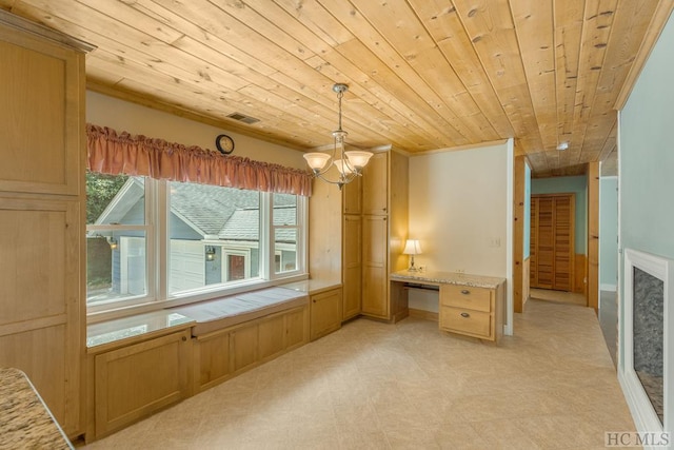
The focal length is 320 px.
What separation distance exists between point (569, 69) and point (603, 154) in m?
3.53

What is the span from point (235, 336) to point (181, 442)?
92 cm

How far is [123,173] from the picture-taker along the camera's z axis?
253cm

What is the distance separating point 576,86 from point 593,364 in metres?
2.55

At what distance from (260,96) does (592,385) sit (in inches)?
145

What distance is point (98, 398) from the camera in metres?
2.01

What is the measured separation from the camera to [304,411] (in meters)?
2.34

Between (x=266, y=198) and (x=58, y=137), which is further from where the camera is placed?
(x=266, y=198)

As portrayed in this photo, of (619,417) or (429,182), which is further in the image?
(429,182)

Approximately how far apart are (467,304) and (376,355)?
47.7 inches

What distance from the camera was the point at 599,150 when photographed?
177 inches

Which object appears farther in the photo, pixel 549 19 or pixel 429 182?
pixel 429 182

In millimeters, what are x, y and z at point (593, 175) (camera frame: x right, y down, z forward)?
(4116, -794, 5121)

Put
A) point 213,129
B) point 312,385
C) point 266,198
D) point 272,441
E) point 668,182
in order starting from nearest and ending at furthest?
point 668,182
point 272,441
point 312,385
point 213,129
point 266,198

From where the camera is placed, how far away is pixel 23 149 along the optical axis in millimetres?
1704

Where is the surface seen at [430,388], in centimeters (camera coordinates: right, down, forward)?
(78, 136, 266)

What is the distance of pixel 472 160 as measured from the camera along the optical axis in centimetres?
423

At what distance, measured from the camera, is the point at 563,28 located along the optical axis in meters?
1.74

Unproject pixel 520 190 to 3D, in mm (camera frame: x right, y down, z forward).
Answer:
(2828, -535, 4910)

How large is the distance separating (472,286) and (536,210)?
433 centimetres

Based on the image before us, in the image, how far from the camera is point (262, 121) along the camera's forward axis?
331 cm

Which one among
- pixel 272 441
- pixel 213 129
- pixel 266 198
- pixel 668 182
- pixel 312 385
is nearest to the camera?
pixel 668 182

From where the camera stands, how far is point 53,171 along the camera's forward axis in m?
1.81
